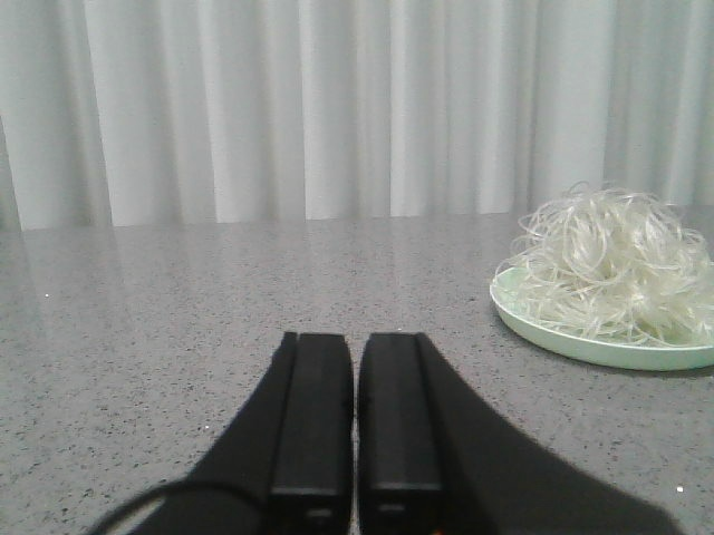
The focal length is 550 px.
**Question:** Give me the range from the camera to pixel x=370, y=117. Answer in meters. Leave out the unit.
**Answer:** 0.777

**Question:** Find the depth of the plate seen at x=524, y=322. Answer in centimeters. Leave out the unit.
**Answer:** 37.5

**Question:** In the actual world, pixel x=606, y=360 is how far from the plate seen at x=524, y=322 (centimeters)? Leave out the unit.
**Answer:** 5.5

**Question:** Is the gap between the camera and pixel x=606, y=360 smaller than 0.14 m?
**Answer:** Nope.

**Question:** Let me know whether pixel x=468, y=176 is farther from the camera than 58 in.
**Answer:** Nope.

